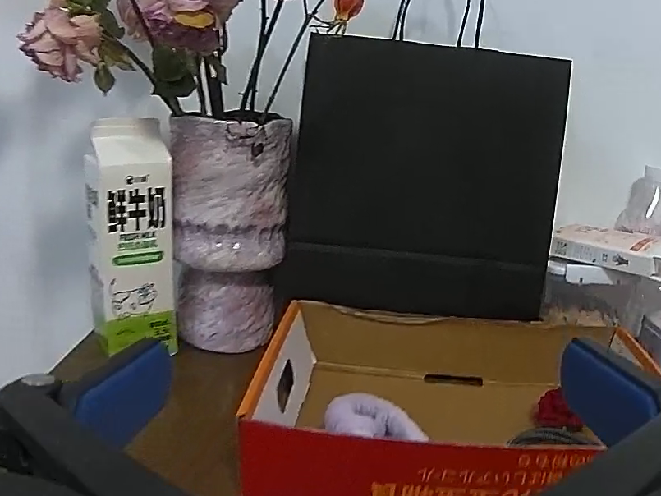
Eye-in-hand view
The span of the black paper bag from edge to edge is 25.4 cm.
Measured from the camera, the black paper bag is 58.7 cm away.
